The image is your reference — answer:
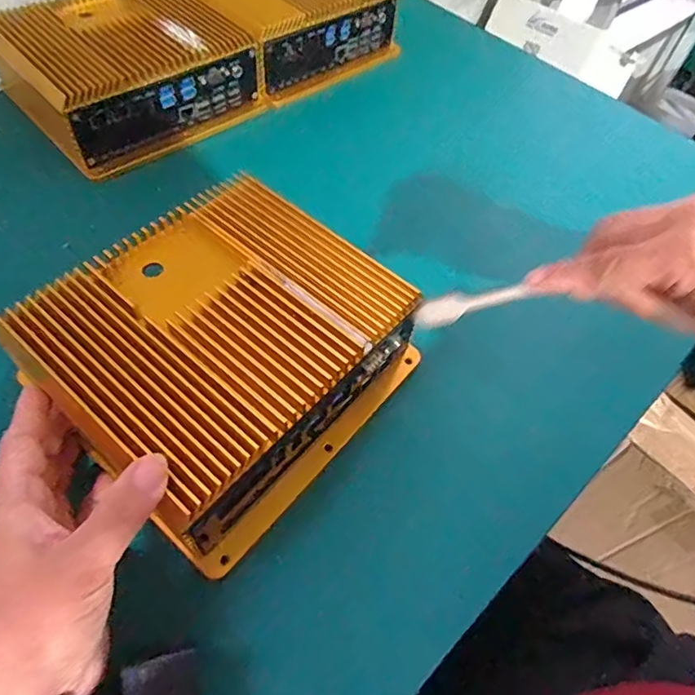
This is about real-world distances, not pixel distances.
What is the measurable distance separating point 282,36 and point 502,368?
1.209 feet

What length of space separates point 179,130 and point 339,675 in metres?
0.437

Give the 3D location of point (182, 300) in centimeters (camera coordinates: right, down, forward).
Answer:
(-10.4, -3.0, 33.5)

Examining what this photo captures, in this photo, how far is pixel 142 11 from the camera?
47.0 centimetres

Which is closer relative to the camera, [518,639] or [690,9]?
[518,639]

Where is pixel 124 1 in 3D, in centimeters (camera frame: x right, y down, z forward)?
(-20.5, -31.9, 47.8)

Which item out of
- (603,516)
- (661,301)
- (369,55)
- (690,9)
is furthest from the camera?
(690,9)

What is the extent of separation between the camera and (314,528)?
0.322m

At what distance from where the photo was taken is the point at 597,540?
2.445 feet

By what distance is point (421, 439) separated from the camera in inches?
13.99

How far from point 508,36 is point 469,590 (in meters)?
0.948

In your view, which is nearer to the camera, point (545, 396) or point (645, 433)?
point (545, 396)

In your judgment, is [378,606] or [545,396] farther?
[545,396]

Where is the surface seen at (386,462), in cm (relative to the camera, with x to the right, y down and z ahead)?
(2.5, 7.5, 34.9)

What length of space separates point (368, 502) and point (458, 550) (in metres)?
0.063

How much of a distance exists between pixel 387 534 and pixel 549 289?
0.577 ft

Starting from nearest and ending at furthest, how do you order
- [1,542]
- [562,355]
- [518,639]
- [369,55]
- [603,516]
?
[1,542] < [562,355] < [518,639] < [369,55] < [603,516]

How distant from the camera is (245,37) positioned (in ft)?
1.519

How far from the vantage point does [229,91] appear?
492 millimetres

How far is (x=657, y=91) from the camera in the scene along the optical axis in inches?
71.65

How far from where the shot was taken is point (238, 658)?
0.266m

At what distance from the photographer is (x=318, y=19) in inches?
19.71

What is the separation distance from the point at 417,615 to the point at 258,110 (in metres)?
0.454
